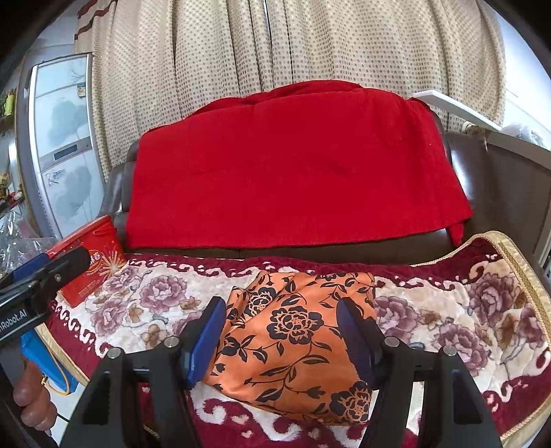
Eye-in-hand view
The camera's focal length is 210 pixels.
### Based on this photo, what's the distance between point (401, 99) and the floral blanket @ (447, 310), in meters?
Around 0.616 meters, point to point.

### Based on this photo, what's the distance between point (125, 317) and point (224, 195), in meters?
Around 0.463 meters, point to point.

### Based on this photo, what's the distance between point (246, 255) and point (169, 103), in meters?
Around 0.897 meters, point to point.

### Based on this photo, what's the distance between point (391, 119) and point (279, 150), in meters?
Around 0.362 meters, point to point.

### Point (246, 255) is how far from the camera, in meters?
About 0.625 meters from the camera.

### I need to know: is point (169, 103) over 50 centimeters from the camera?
Yep.

